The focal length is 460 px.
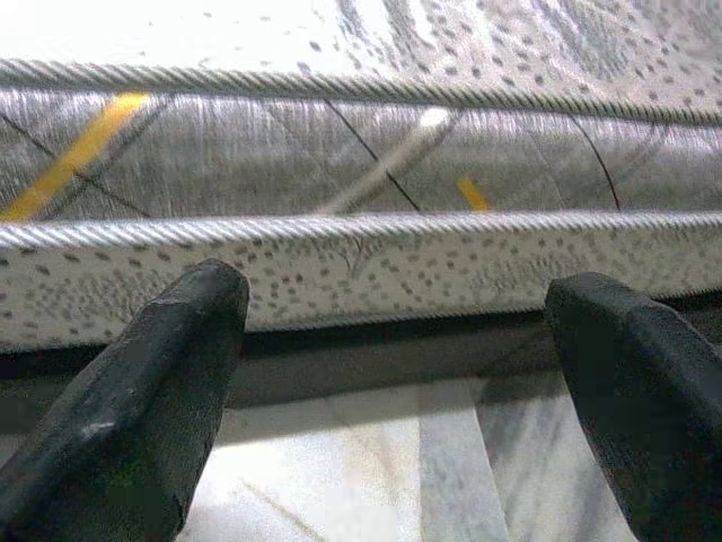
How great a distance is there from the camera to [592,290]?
0.088m

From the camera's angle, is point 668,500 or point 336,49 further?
point 336,49

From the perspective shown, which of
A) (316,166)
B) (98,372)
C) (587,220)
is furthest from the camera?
(587,220)

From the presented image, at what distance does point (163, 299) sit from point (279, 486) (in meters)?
0.515

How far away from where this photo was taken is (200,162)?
21.7 centimetres

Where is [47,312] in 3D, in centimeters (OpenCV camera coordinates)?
(-18.6, 2.6, 27.5)

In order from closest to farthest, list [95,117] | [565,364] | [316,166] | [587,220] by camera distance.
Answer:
[565,364] < [95,117] < [316,166] < [587,220]

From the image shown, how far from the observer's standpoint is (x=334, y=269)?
0.987 ft

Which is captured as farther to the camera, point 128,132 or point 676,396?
point 128,132

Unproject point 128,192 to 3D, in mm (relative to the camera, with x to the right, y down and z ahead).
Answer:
(-109, -35, 216)

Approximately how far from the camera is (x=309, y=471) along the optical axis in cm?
54.2

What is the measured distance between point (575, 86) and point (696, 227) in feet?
0.522

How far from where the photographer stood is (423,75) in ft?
0.825

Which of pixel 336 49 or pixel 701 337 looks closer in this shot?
pixel 701 337

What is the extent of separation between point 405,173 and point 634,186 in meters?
0.162

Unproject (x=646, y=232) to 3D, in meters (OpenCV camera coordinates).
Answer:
(0.209, -0.026, 0.338)

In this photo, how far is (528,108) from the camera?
0.258 m

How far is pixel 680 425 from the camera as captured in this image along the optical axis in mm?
61

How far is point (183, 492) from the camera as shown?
71mm

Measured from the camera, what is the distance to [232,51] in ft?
0.736

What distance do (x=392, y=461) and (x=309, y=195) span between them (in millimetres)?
435

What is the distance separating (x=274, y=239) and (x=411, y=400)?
0.433 meters

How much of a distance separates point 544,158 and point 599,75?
0.080 m
